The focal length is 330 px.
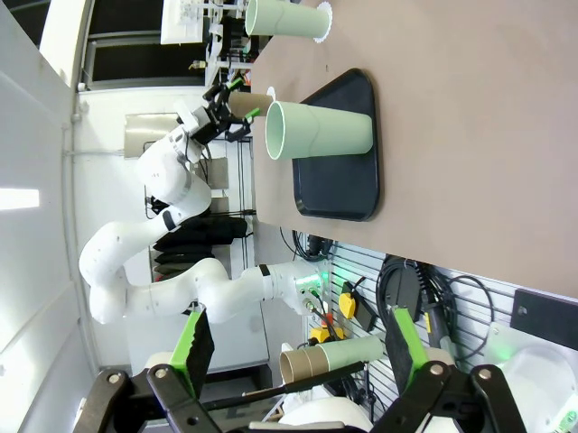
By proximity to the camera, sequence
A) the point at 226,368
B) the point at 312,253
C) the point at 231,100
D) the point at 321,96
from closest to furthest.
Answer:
1. the point at 321,96
2. the point at 231,100
3. the point at 312,253
4. the point at 226,368

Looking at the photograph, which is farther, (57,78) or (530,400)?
(57,78)

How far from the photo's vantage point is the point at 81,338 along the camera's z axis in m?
3.38

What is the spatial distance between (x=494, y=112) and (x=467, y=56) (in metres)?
0.08

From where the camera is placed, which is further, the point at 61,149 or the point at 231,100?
the point at 61,149

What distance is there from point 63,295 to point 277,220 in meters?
3.31

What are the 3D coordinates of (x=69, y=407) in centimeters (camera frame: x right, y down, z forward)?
(-235.6, 193.1, 249.0)

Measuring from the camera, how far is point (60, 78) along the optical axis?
2825 millimetres

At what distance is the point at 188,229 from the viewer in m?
3.78

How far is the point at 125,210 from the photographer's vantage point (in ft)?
12.30

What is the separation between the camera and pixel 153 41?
12.388 feet

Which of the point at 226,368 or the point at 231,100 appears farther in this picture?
the point at 226,368

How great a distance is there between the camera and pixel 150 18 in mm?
3693

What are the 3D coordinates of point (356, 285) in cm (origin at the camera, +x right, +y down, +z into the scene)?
(17.1, 15.8, 83.7)

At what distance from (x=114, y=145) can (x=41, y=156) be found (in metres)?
1.11

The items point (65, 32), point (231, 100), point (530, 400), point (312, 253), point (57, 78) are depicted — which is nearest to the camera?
point (530, 400)

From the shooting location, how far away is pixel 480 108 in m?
0.30

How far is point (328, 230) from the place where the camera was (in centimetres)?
67.9

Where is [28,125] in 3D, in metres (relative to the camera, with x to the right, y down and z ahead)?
(-2.435, -0.925, 2.217)

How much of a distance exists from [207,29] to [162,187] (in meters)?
2.84

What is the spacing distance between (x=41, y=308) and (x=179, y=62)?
3505 mm

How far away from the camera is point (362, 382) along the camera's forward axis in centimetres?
81.1

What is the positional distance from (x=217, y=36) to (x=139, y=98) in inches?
64.02
